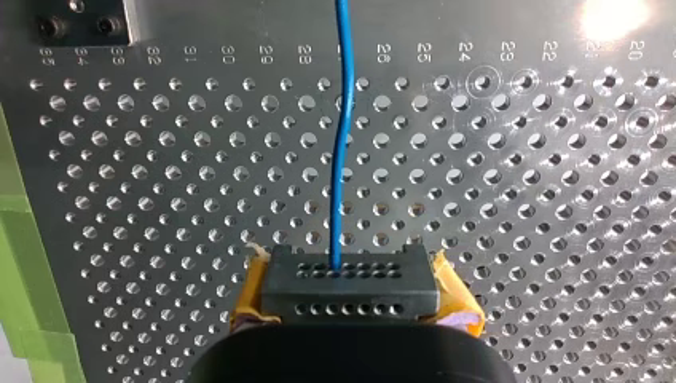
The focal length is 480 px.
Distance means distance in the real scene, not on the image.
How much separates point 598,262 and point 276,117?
7.88 inches

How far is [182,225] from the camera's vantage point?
0.292m

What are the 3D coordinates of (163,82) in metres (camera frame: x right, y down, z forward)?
(-0.094, -0.066, 0.257)

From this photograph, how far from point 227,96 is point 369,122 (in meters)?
0.077

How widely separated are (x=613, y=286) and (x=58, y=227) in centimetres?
33.7

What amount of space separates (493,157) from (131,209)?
213 mm

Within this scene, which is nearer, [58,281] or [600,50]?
[600,50]

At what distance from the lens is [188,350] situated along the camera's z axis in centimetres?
33.5

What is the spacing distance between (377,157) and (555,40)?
0.103 metres

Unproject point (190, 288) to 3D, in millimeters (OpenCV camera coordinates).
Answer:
(-98, 54, 314)

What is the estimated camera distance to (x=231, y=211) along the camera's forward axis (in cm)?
28.5

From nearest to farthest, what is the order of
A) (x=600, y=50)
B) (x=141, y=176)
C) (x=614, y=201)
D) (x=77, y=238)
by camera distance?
(x=600, y=50), (x=614, y=201), (x=141, y=176), (x=77, y=238)

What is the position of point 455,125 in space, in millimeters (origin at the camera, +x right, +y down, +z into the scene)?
(60, -42, 252)

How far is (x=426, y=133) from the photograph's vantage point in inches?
10.05

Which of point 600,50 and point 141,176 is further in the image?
point 141,176

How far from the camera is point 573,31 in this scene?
0.229 m

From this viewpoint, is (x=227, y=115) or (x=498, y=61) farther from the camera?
(x=227, y=115)

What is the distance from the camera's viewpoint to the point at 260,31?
0.795 feet

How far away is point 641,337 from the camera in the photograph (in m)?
0.295

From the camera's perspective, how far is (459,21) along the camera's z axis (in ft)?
0.761

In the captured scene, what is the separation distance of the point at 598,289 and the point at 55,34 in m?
0.329

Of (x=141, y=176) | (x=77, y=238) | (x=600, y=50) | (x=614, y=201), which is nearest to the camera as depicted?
(x=600, y=50)

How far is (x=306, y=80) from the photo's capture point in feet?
0.821
